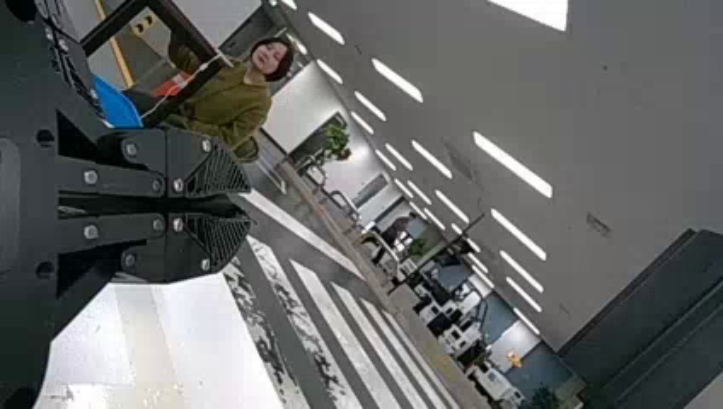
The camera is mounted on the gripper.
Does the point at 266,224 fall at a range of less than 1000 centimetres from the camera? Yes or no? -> yes
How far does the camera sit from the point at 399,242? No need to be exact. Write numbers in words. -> seven hundred sixty centimetres
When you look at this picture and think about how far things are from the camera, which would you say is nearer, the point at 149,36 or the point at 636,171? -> the point at 636,171
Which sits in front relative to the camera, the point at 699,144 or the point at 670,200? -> the point at 699,144
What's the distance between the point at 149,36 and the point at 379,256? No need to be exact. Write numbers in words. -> five hundred twenty-four centimetres
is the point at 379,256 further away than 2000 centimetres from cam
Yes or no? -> no
